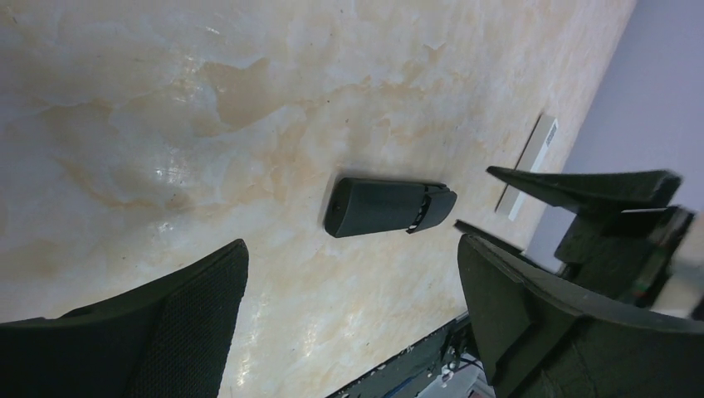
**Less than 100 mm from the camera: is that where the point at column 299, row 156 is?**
No.

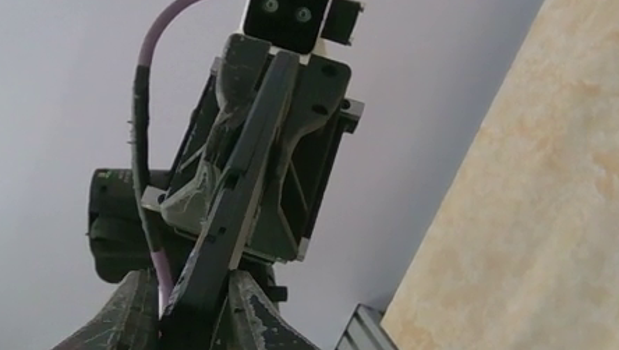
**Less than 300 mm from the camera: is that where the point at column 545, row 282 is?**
No.

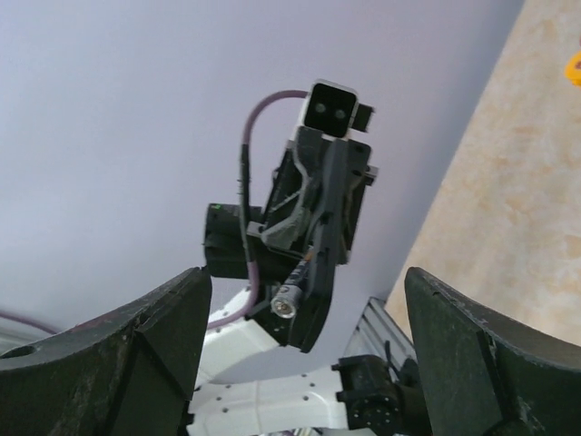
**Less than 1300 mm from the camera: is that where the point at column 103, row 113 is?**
Yes.

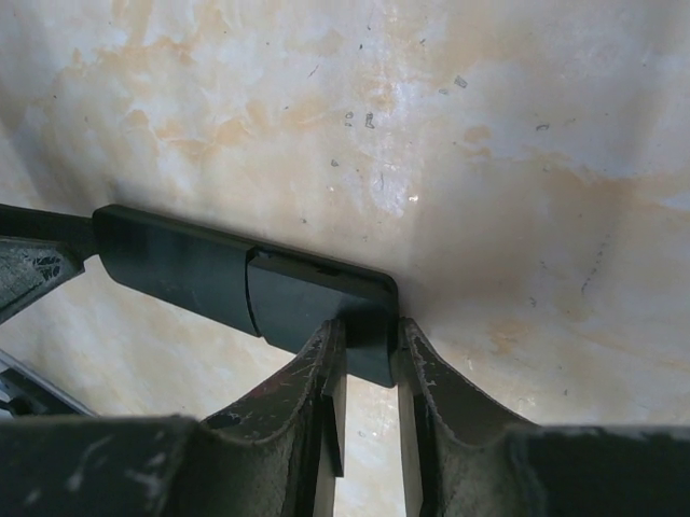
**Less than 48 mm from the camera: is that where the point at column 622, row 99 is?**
No.

